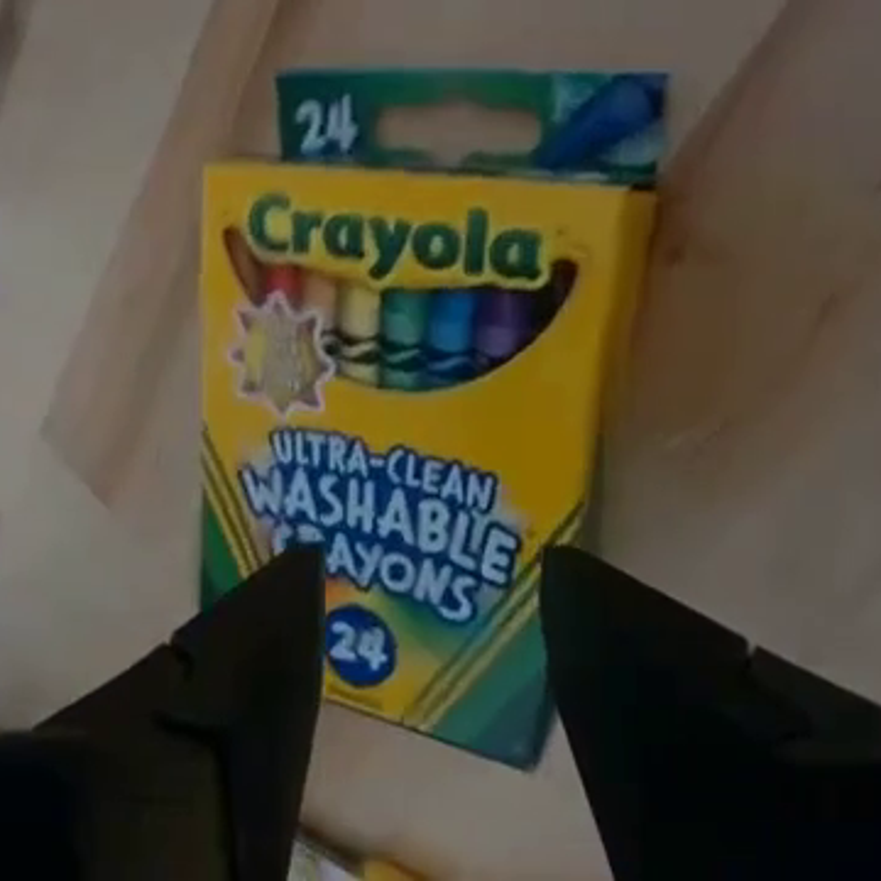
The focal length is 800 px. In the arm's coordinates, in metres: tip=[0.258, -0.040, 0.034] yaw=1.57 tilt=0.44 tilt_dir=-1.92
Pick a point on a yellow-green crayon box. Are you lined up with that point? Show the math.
Yellow-green crayon box: at (412, 414)
Spot straight below the gripper: (486, 541)
Offset right in the picture ≈ -0.013 m
Offset up in the picture ≈ 0.020 m
Picture right, in the arm's axes = (cos(yaw), sin(yaw)) = (cos(1.57), sin(1.57)) = (0.001, 1.000)
Picture up, in the arm's axes = (-sin(yaw), cos(yaw)) = (-1.000, 0.001)
Move = offset right × picture right + offset up × picture up = -0.013 × (0.001, 1.000) + 0.020 × (-1.000, 0.001) = (-0.020, -0.013) m
Target = tip + move = (0.258, -0.040) + (-0.020, -0.013) = (0.238, -0.053) m
Distance to move = √((-0.020)² + (-0.013)²) = 0.024 m
Lined up (within 0.02 m)? 0.024 ≥ 0.02, so no
